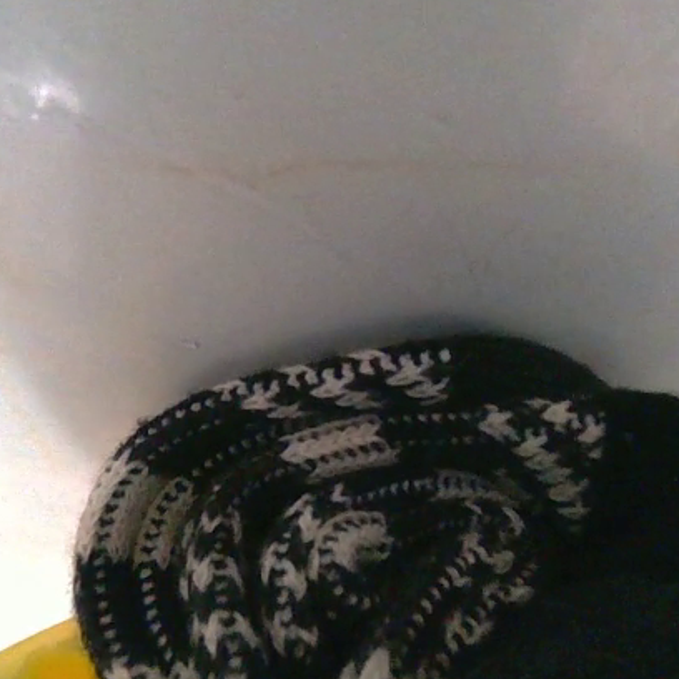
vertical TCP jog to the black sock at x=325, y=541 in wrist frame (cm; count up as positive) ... 2.9
